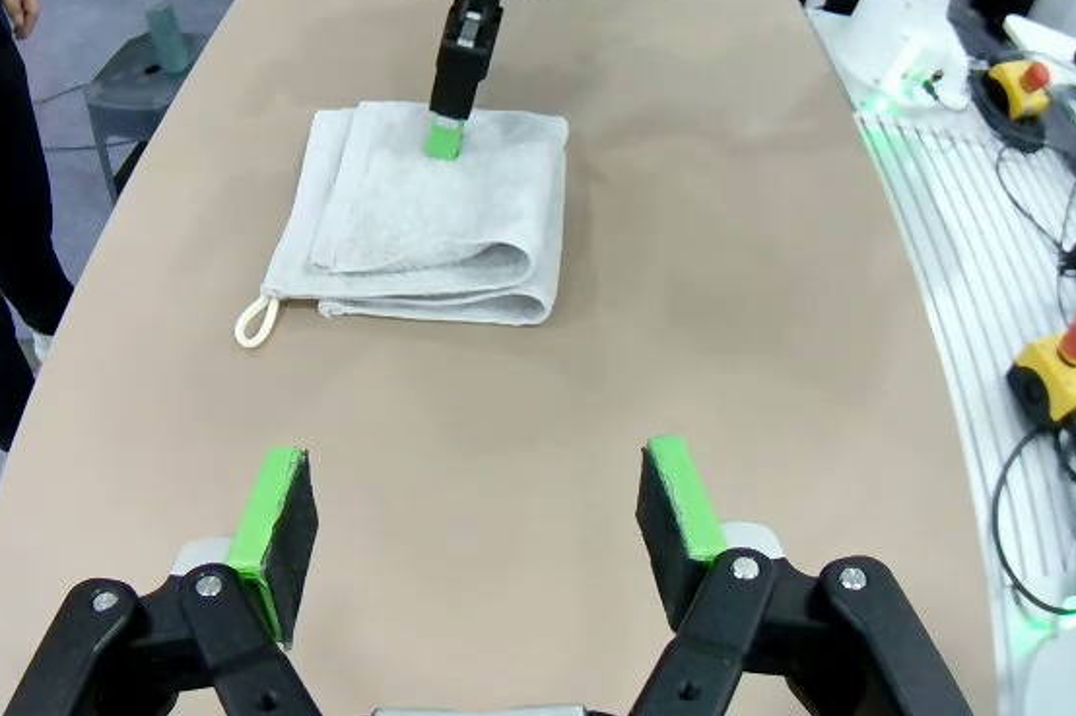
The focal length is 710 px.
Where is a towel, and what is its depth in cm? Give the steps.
Location: (397, 231)
Opposite edges: (294, 205), (562, 219)
Size in pixels = √((562 - 294)² + (219 - 205)²) = 268 px
True size ≈ 18.4 cm
Depth = focal length × true size / size in pixels = 710 × 18.4 / 268 = 48.7 cm
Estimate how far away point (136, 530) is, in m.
0.339
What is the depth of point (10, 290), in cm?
104.3
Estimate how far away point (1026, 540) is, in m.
0.459
